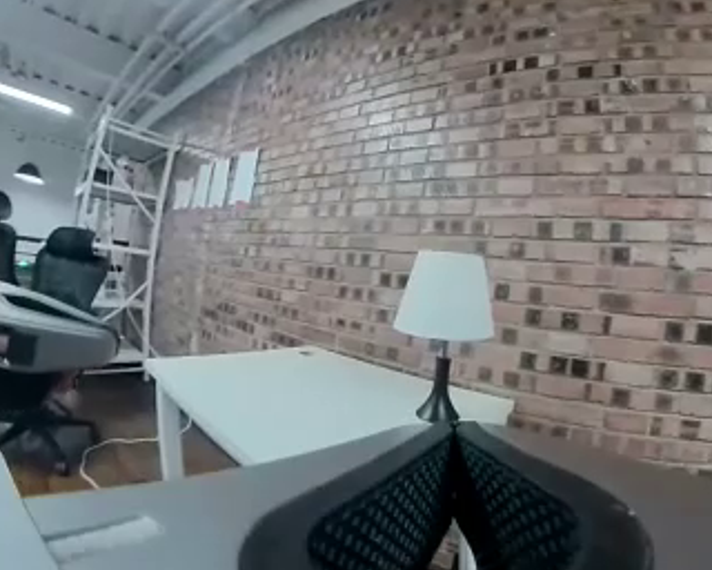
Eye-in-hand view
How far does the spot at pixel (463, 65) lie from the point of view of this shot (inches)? roughly 38.0 inches
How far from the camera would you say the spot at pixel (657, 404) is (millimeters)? roughly 572 millimeters
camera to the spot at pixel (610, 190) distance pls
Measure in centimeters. roughly 66.2 centimeters
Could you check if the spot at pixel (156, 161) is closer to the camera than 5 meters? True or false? true
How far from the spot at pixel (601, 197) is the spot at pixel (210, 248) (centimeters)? roughly 198.3 centimeters
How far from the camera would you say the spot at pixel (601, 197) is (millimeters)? roughly 677 millimeters
